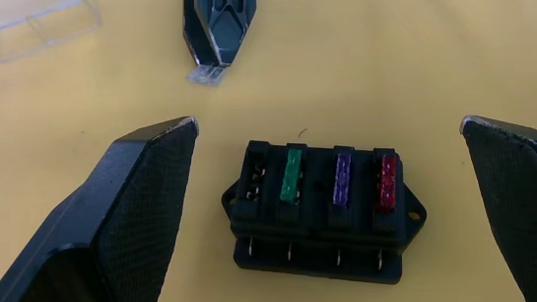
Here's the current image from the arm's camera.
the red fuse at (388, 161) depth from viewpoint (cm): 13.9
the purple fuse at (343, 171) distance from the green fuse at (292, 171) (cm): 1.8
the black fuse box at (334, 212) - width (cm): 4.6
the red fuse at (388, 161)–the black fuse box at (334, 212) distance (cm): 2.7
